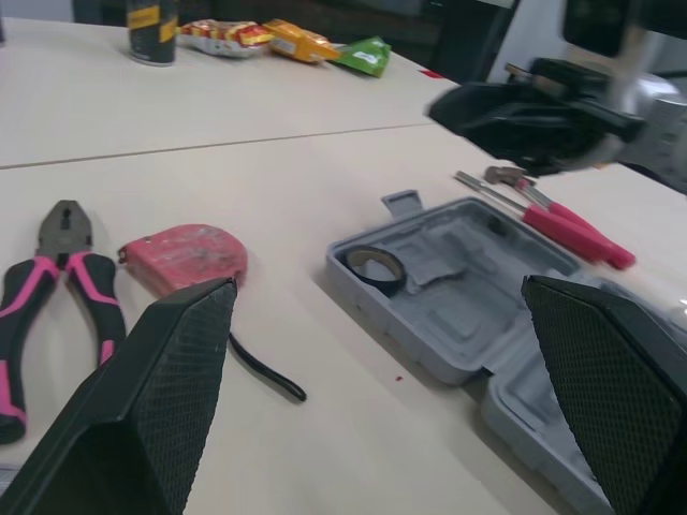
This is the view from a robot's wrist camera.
Of pixel <492, 335> and pixel <389, 449>, the lower depth value goes to pixel <389, 449>.
The tape roll @ <379, 282> appears at a camera distance of 26.4 centimetres.
The z-distance from the camera to pixel <406, 436> is 20.1 centimetres.
